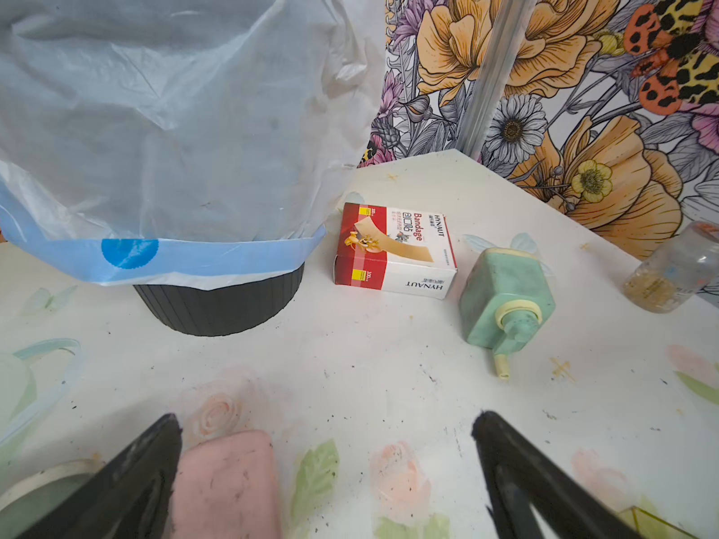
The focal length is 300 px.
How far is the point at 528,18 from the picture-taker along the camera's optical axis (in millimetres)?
539

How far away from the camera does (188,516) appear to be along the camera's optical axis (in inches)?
5.58

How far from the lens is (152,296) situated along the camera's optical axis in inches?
10.10

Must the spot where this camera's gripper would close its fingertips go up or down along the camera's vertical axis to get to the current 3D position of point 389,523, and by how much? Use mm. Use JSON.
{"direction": "down", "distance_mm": 117}

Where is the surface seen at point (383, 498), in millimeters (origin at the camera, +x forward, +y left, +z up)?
(227, -16, -156)

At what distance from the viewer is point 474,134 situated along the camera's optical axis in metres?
0.67

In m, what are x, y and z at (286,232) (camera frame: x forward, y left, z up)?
(0.247, 0.062, 0.029)

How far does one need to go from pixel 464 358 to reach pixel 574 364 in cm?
11.1

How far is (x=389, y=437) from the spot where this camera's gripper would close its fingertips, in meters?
0.18

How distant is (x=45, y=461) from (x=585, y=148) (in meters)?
0.76

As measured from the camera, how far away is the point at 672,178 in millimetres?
456

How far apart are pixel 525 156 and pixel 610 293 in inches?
12.31

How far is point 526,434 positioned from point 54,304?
0.48 metres

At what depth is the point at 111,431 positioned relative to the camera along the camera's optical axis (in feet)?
0.75

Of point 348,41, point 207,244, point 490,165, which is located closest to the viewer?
point 348,41

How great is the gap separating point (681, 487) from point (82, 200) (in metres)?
0.46

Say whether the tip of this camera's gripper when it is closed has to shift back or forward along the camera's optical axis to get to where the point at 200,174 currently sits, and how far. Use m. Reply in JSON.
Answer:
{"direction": "forward", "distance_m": 0.064}

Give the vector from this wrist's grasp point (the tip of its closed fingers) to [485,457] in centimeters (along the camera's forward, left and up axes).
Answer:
(0.0, -4.6, -0.5)

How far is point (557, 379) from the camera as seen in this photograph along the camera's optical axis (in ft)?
1.03

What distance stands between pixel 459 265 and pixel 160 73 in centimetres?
37.0

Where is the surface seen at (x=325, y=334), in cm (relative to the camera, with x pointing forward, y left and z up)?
(31.5, 3.7, -6.3)

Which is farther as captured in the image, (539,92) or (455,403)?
(539,92)

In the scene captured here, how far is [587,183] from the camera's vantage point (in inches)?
21.37

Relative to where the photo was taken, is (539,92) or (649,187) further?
(539,92)

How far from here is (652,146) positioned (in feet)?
1.52

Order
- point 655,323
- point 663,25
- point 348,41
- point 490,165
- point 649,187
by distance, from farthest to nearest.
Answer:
1. point 490,165
2. point 649,187
3. point 663,25
4. point 655,323
5. point 348,41

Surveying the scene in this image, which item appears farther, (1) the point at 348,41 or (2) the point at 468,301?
(2) the point at 468,301
